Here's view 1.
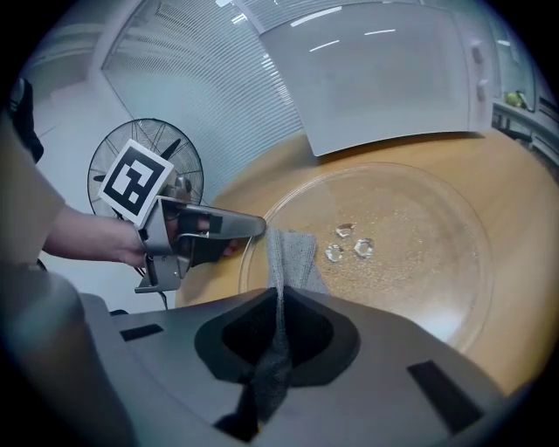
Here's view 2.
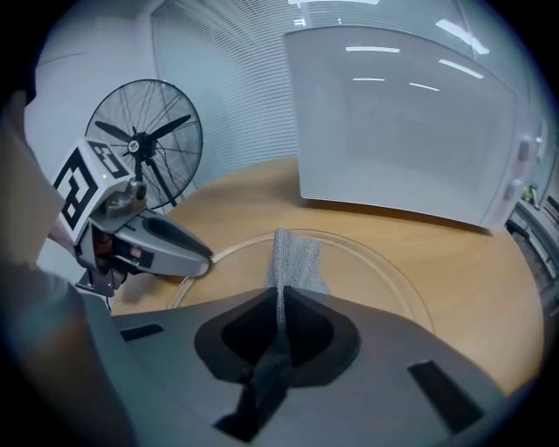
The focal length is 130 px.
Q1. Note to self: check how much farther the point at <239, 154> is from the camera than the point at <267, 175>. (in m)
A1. 0.381 metres

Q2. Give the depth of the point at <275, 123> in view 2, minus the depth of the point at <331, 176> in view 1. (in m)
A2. 0.443 metres

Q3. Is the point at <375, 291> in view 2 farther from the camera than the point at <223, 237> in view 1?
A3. no

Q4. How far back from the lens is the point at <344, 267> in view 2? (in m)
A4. 0.129 metres

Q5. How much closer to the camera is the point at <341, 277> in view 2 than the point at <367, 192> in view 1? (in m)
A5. 0.025 metres

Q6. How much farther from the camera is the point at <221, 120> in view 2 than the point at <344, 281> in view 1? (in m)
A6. 0.582 metres

